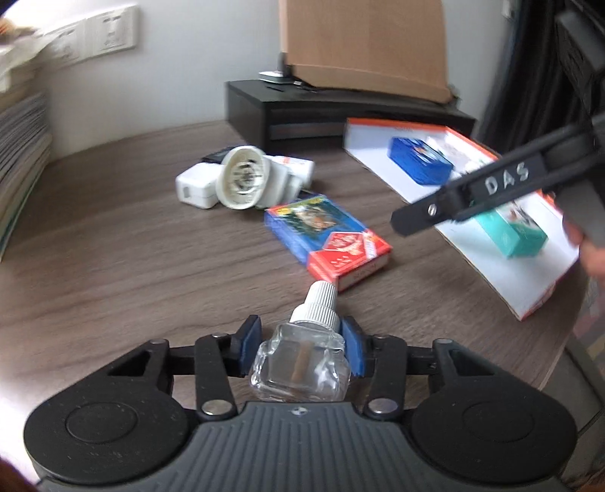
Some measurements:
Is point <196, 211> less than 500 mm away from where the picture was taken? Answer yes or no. Yes
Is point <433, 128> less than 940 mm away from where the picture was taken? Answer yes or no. Yes
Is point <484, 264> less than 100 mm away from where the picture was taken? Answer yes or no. No
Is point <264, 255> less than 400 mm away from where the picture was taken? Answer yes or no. Yes
